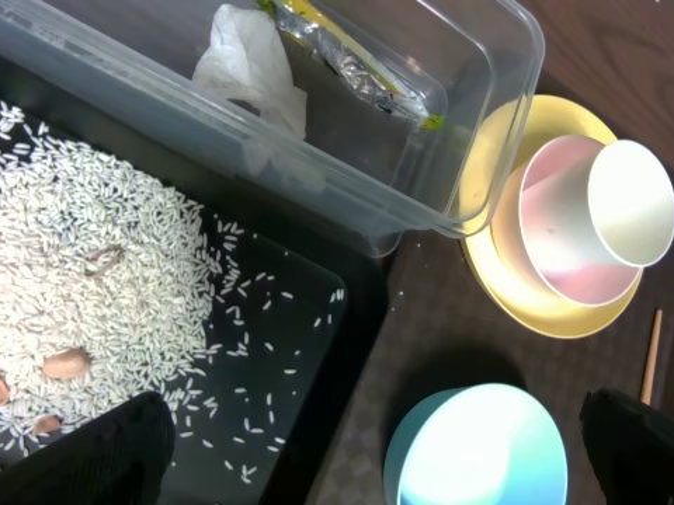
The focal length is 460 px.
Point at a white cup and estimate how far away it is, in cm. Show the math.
Position in the image: (603, 218)
Edge pixels: (598, 154), (600, 263)
Span in the image = √((600 - 598)² + (263 - 154)²) = 109 px
Actual span ≈ 6.6 cm
Distance from the camera = focal length × actual span / span in the image = 460 × 6.6 / 109 = 27.9 cm
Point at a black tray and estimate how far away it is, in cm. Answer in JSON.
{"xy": [316, 267], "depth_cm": 28.5}
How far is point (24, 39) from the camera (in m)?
0.179
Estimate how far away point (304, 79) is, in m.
0.280
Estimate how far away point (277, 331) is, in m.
0.271
